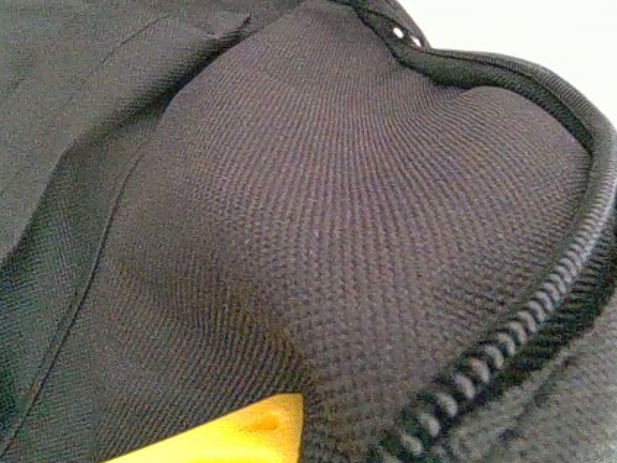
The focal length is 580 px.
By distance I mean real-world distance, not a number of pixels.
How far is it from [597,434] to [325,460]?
30 millimetres

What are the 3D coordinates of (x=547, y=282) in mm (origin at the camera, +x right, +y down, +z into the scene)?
(32, 7, 77)

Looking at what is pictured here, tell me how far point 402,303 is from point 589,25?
423 millimetres

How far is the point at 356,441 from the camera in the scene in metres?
0.066

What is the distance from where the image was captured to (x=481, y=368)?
0.219 feet

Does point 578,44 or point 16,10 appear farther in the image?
point 578,44

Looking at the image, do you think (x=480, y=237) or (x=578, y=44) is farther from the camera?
(x=578, y=44)

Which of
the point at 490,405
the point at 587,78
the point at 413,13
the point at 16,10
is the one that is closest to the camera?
the point at 490,405

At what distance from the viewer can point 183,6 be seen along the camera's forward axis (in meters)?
0.277

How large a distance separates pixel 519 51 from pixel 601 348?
366mm

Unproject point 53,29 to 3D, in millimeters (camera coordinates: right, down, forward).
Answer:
(-126, -100, 275)

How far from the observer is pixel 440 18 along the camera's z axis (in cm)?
37.6

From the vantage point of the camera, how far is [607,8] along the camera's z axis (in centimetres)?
42.3

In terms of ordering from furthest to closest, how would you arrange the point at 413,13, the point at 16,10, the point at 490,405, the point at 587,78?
the point at 587,78 → the point at 413,13 → the point at 16,10 → the point at 490,405

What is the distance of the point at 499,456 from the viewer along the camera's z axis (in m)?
0.063

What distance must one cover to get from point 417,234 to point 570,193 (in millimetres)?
27

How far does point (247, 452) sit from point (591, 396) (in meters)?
0.041

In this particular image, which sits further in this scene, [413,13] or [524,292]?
[413,13]

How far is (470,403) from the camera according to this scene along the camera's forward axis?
0.066 metres

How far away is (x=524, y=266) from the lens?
8.2 cm

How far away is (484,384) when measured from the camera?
68mm

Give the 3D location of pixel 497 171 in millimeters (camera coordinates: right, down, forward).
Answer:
(31, -10, 94)
